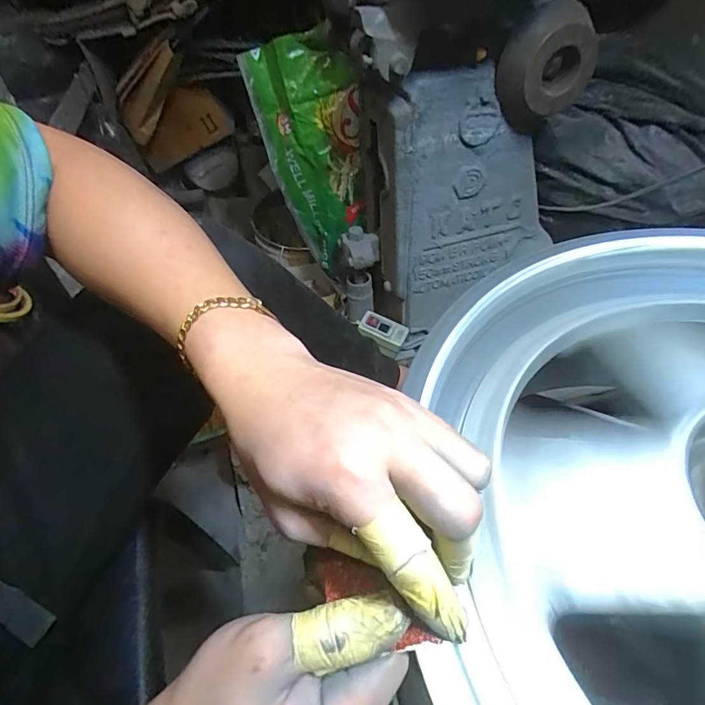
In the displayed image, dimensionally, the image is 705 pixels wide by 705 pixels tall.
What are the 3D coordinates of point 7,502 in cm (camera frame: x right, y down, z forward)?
(-28.6, 12.4, 37.1)

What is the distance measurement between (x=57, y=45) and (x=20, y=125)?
736 mm

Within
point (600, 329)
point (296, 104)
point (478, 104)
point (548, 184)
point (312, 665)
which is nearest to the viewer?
point (312, 665)

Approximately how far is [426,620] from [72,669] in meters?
0.363

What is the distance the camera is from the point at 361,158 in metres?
0.716

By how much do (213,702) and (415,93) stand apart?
586mm

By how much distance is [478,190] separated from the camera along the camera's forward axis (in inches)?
25.36

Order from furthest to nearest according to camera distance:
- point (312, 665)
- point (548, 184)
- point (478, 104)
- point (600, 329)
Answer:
point (548, 184), point (478, 104), point (600, 329), point (312, 665)

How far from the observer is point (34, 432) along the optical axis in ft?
1.212

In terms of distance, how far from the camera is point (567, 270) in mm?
363

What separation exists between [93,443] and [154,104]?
2.633ft

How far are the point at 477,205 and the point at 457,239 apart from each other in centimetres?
5.8

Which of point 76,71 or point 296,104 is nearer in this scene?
point 296,104

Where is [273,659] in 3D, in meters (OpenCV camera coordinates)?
(-0.032, 0.125, 0.182)

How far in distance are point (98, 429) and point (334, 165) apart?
0.527 metres

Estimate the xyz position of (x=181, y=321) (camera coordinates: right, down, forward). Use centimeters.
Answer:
(-9.3, -1.7, 24.2)

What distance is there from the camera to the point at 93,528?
0.395 m

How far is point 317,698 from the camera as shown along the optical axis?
0.596 ft

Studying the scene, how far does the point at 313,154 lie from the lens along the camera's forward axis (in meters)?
0.705

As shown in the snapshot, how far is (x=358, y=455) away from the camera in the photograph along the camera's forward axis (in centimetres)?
16.9

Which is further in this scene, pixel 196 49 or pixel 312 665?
pixel 196 49

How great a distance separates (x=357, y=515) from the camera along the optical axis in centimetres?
16.6

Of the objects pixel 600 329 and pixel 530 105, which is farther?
pixel 530 105
